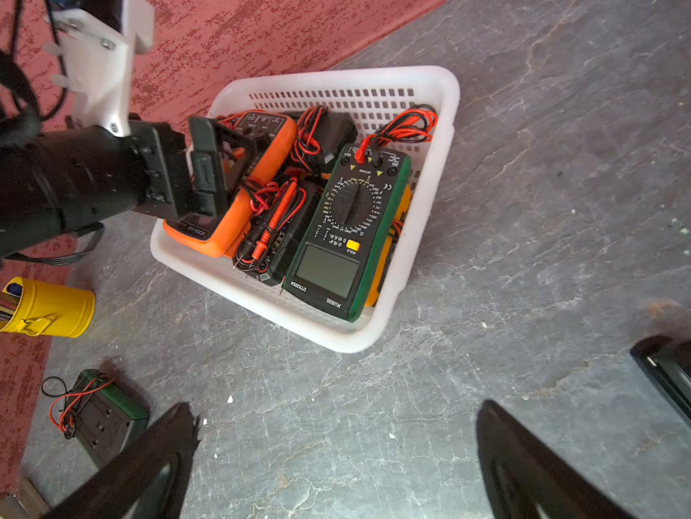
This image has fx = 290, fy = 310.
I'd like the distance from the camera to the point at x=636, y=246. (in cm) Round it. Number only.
27
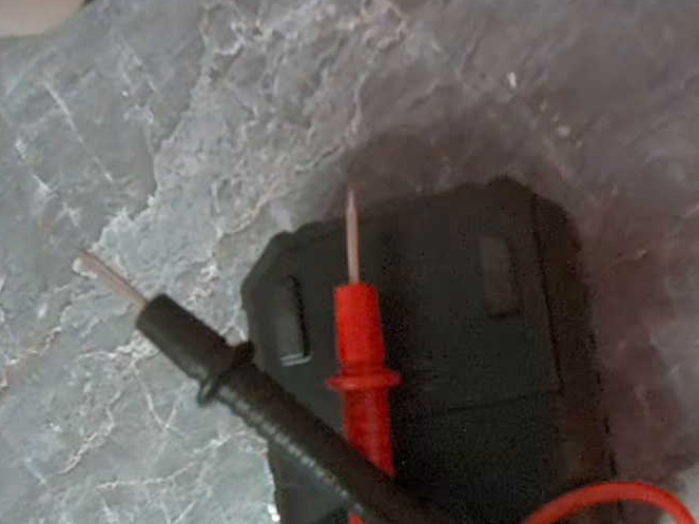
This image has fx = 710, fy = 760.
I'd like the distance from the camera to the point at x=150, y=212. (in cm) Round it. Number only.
18
